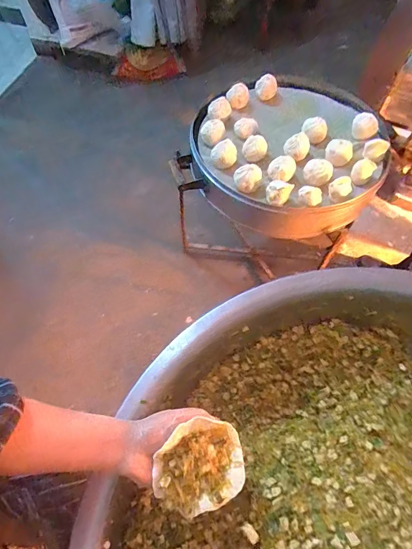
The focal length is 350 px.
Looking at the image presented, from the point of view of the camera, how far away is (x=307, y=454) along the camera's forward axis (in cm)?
47.8

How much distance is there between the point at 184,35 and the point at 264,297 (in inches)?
78.81

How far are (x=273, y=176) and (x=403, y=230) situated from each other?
3.412ft

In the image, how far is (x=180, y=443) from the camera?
0.39 meters

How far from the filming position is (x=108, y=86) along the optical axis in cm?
216.5

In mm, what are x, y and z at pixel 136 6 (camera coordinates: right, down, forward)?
(-370, -1405, 1892)

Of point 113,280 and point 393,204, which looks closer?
point 113,280

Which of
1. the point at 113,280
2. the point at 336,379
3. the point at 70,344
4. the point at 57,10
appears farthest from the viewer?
the point at 57,10

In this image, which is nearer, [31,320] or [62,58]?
[31,320]

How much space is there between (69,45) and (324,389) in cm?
234.2

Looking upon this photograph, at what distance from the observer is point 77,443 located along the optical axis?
35.7 cm

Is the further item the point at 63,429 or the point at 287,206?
the point at 287,206

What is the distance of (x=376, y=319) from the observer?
56.5cm

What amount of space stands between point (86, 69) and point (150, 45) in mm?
407

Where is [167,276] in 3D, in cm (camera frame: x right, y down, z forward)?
(-16.3, 1.2, 148.6)

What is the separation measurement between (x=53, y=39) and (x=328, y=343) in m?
2.37

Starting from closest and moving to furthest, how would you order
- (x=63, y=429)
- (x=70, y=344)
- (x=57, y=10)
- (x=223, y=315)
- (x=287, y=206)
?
(x=63, y=429)
(x=223, y=315)
(x=287, y=206)
(x=70, y=344)
(x=57, y=10)

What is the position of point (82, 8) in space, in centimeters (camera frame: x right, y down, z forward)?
(-65.0, -139.2, 187.4)

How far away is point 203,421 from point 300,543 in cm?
18.6

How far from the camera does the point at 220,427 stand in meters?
0.40

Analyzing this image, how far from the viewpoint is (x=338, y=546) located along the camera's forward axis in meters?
0.41

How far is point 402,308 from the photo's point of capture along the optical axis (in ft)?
1.80

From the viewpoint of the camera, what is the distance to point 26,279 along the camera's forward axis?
56.60 inches
